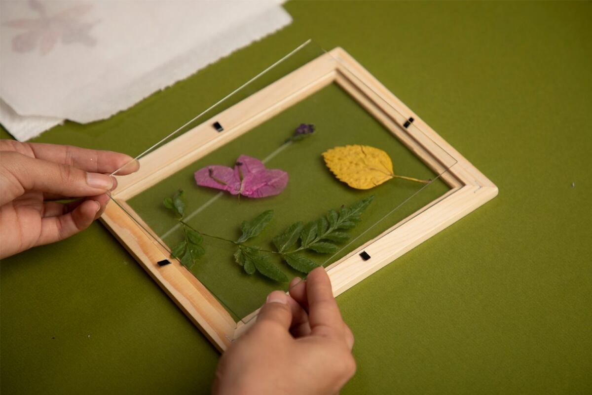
Let me know whether the clear glass pane @ (301, 184) is farther from the camera than 1 meter. No.
Need depth of the wooden picture frame @ (249, 119) from the camera. Roughly is fine. It's 0.62 meters away.
Between the point at (554, 91) and the point at (458, 274), which is further from where the shot was taken? The point at (554, 91) is deeper.
depth from camera for the point at (133, 135)
Roughly is fine. The depth is 0.64 meters.
Distance of the point at (105, 111) from the lens? Roughly is fine. Somewhere near 0.65 meters.
